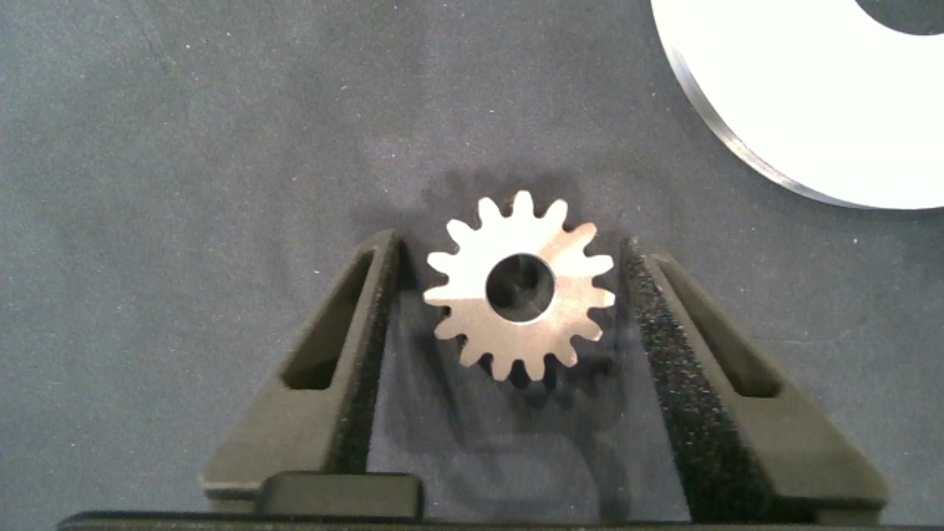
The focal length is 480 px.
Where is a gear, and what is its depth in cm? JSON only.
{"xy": [519, 294], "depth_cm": 12.6}
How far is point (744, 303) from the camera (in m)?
0.134
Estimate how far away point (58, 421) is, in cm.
12.7
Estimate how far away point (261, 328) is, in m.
0.127
